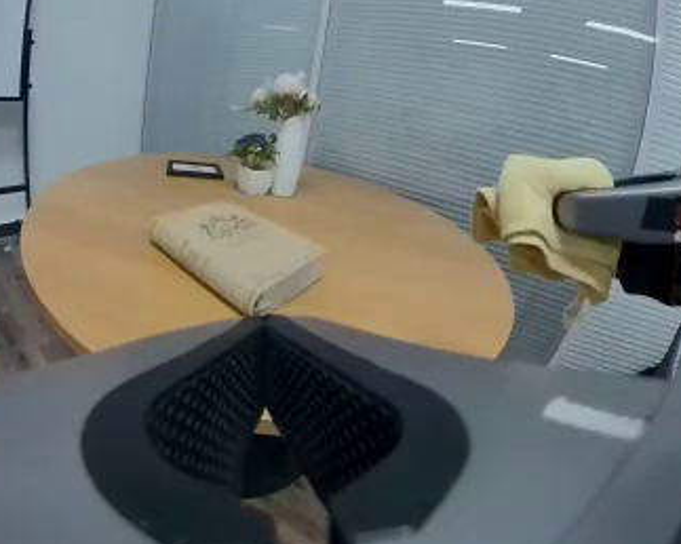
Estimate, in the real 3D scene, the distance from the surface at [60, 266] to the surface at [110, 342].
15.1 cm
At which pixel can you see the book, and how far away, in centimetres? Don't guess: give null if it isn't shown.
[237, 256], 39.9 cm
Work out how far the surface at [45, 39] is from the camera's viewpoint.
81.9 cm
